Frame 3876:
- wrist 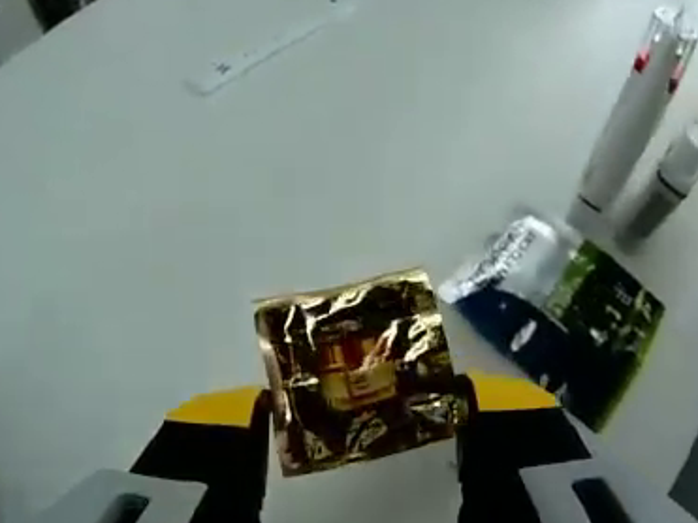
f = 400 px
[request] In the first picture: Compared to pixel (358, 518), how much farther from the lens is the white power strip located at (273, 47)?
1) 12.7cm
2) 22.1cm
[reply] 2) 22.1cm
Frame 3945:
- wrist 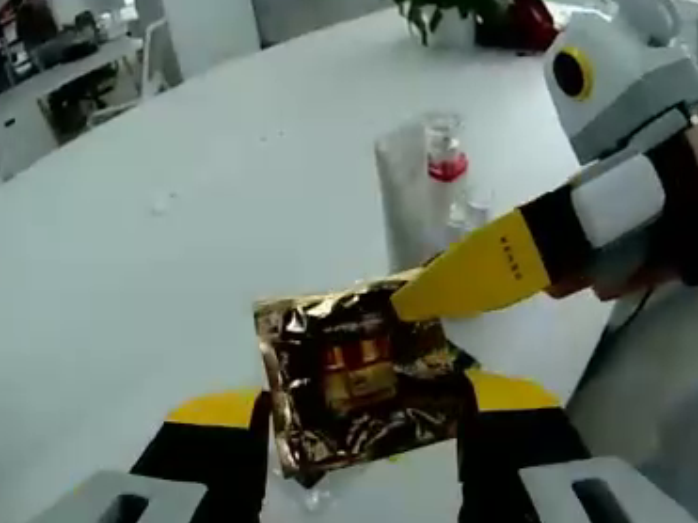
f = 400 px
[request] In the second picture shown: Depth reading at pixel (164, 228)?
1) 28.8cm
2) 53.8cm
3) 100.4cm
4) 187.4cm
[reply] 2) 53.8cm
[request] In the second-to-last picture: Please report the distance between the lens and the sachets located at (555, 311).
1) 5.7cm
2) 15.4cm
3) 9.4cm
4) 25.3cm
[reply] 4) 25.3cm
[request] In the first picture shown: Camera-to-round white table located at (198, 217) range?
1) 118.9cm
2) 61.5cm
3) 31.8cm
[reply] 3) 31.8cm
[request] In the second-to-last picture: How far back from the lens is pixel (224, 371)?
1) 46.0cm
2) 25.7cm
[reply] 2) 25.7cm
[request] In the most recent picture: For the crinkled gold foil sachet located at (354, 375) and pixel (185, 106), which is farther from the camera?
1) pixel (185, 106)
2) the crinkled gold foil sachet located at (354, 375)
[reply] 1) pixel (185, 106)
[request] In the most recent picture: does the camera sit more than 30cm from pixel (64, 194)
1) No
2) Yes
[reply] 2) Yes
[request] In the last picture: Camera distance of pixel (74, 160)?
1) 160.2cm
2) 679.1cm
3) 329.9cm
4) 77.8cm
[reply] 4) 77.8cm
